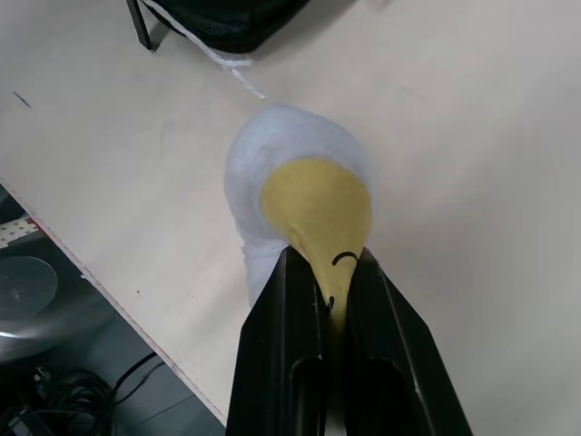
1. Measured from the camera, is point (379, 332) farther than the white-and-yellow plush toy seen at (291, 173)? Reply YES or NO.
NO
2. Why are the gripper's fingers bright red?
The gripper's fingers are black, not bright red.
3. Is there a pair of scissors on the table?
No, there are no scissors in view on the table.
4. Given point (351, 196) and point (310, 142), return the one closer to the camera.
point (351, 196)
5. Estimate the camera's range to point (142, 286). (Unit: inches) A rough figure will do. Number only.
6
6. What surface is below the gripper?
A whitish tabletop
